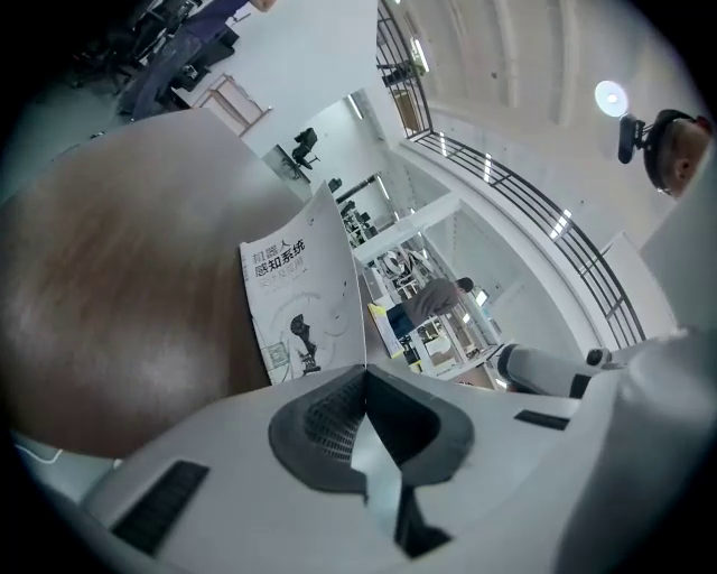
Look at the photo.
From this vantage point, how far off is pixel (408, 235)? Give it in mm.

2489

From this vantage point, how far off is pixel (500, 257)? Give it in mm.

2389

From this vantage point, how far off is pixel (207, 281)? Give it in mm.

169

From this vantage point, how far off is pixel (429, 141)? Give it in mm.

3276

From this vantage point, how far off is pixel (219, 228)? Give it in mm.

221

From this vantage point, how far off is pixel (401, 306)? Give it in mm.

1761

